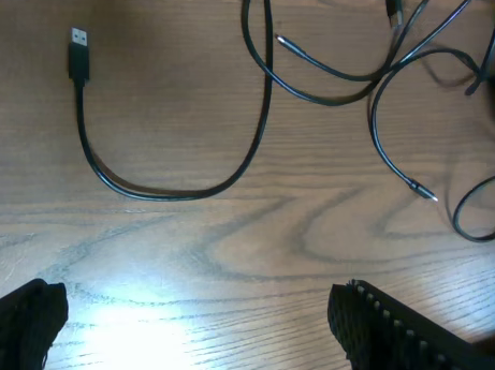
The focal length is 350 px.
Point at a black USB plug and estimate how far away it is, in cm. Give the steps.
Pixel: (79, 54)
Edges: (79, 30), (79, 84)
Size in pixels = 84 - 30 = 54 px
Actual size ≈ 4.2 cm
Distance = focal length * actual size / size in pixels = 350 * 4.2 / 54 = 27.2 cm
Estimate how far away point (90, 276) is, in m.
0.272
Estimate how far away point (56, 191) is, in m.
0.265
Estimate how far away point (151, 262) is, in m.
0.286
